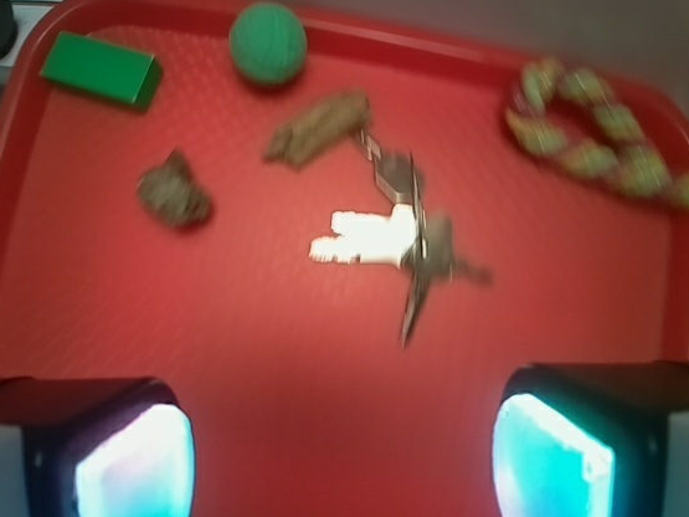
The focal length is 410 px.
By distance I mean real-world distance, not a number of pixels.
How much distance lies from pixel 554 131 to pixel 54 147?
0.28m

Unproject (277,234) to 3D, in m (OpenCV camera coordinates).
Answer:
(-0.036, -0.013, 0.221)

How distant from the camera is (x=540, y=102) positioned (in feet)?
0.72

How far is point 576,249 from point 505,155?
0.219ft

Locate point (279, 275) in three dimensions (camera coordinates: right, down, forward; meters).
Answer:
(-0.034, 0.009, 0.219)

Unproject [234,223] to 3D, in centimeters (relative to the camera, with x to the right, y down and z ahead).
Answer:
(-6.0, -1.9, 22.0)

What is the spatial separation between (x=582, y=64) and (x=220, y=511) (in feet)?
1.04

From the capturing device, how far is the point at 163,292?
0.21m

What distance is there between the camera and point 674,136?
0.23m

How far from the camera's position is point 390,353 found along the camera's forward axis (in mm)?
219

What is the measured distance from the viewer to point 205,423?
0.21m

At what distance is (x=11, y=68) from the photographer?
226mm

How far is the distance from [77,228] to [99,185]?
0.03 metres

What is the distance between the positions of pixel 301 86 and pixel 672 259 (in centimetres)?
24.1

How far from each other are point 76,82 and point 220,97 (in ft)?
0.25

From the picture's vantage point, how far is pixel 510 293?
0.23 meters

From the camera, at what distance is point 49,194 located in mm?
214

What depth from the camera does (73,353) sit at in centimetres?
20.7
